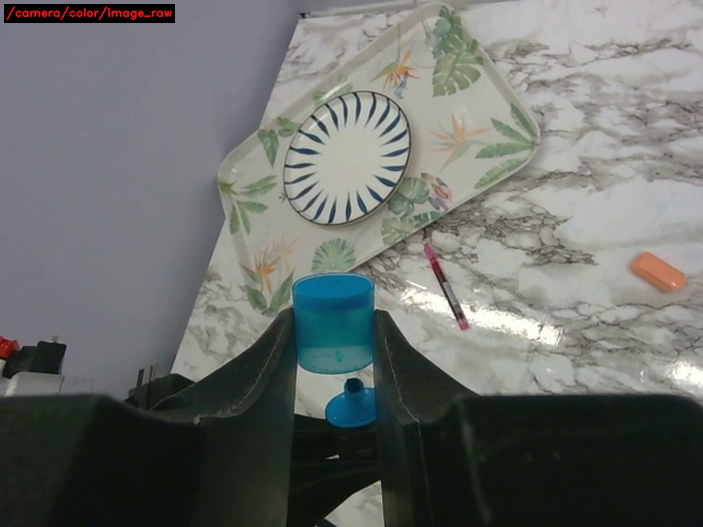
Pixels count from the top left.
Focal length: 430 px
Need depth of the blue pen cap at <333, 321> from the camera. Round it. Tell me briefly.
Approximately 13cm.
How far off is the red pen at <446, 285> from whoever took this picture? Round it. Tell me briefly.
Estimated at 51cm.
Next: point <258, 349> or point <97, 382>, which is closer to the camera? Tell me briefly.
Closer: point <258, 349>
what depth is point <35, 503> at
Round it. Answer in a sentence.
It's roughly 3cm from the lens.
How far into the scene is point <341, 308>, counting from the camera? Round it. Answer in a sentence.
It's roughly 13cm from the lens.
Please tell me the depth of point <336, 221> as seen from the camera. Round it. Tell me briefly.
Approximately 59cm.
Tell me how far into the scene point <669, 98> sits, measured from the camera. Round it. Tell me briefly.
Depth: 45cm.
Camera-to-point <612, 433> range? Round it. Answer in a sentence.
It's roughly 3cm from the lens.
